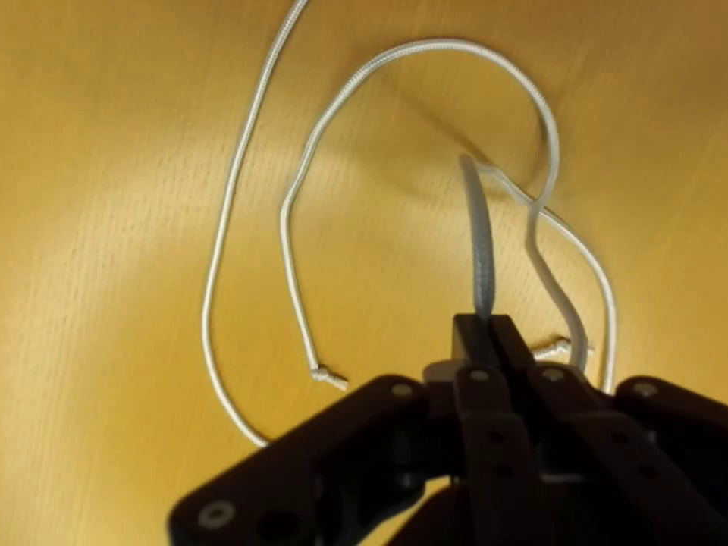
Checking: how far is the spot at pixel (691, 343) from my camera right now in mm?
408

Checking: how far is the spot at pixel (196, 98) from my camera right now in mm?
369

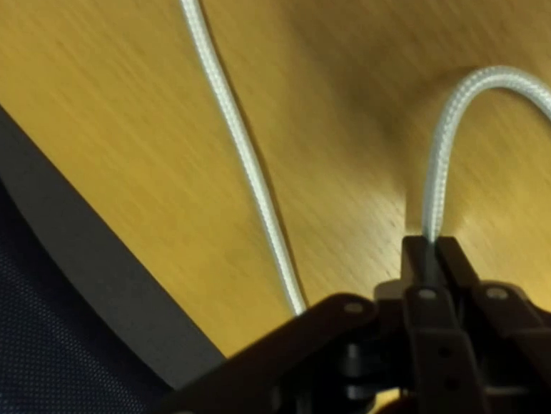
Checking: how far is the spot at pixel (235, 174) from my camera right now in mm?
200

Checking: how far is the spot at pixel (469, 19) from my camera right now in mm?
156

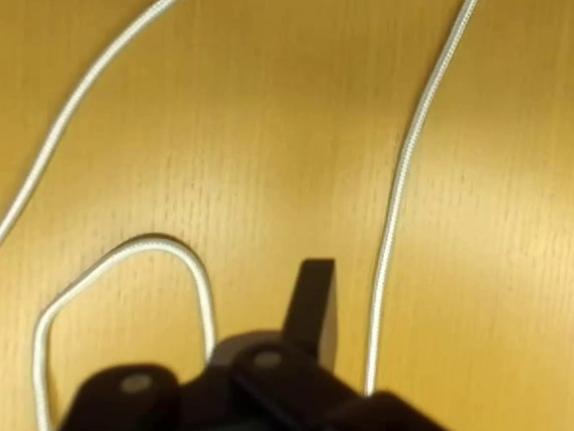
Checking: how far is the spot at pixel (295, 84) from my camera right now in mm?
393

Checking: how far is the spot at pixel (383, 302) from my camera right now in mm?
415

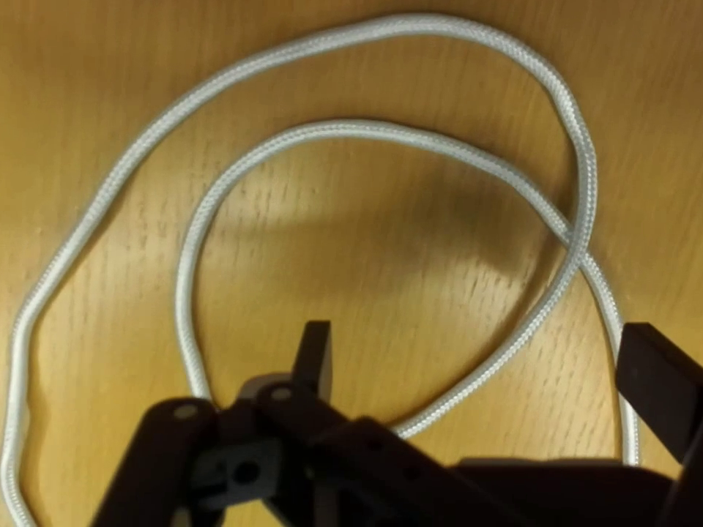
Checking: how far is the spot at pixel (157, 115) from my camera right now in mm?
189

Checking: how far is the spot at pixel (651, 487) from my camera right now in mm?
87

